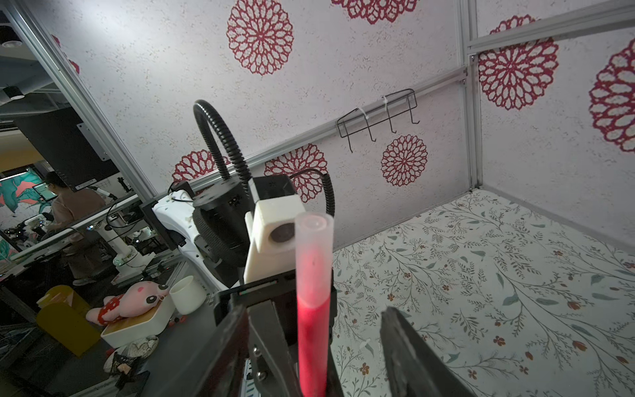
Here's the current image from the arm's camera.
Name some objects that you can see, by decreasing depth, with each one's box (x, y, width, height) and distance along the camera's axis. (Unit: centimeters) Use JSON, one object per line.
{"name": "white cup", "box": [169, 276, 37, 39], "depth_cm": 73.1}
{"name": "pink plush toy", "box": [86, 281, 83, 45], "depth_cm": 68.3}
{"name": "white box", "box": [101, 295, 74, 53], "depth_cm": 67.2}
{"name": "black wire hook rack", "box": [336, 89, 84, 64], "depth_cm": 65.9}
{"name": "black monitor", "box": [14, 108, 105, 83], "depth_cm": 63.6}

